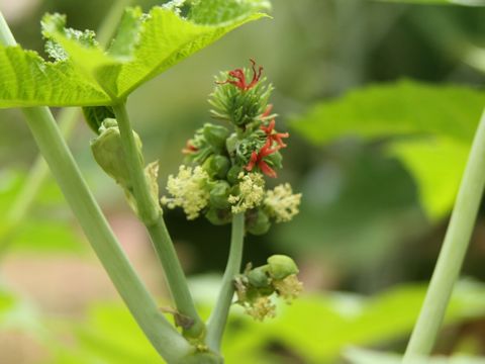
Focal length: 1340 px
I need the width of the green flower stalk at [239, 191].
0.036 meters.
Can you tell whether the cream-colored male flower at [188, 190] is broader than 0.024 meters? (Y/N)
N.
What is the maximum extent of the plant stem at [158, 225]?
0.062 meters.
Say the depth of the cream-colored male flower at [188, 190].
0.352 meters.
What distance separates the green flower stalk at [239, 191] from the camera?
0.344 meters.
